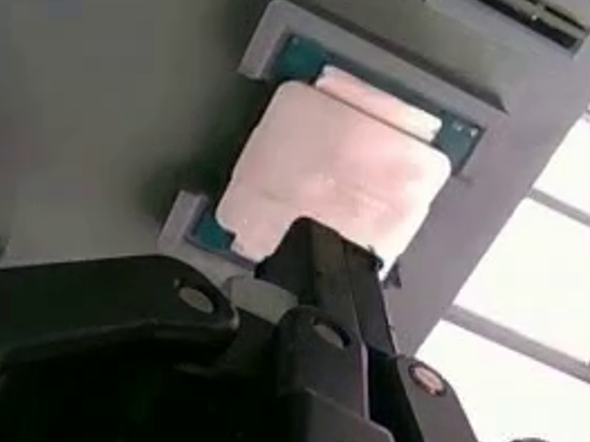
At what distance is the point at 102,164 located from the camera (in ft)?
0.71

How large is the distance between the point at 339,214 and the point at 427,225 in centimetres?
2.7

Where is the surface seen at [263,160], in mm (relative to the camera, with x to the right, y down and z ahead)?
(-7, -13, 198)

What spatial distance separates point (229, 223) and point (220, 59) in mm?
37

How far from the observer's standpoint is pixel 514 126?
8.18 inches

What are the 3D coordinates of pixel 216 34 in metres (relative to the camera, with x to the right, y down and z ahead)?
(-0.018, -0.041, 0.202)

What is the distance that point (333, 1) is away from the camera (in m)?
0.20

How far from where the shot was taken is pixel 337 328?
12.8cm

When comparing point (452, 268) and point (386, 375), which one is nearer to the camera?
point (386, 375)

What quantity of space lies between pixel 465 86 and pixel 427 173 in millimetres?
21

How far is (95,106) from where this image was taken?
8.23 inches

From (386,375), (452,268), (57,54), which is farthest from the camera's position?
(452,268)

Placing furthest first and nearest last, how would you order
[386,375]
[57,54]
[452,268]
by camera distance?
[452,268]
[57,54]
[386,375]

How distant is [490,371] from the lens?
24.5cm

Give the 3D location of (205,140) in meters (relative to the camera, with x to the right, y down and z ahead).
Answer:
(-0.021, -0.019, 0.212)

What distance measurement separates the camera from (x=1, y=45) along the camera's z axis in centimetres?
20.3

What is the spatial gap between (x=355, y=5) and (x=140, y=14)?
4.7cm

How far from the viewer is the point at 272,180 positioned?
0.20m

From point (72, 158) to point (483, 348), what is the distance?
119mm

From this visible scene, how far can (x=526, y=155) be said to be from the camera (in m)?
0.21

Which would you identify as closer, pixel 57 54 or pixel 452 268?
pixel 57 54

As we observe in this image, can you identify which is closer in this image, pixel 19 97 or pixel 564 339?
pixel 19 97

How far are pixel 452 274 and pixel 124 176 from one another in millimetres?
85
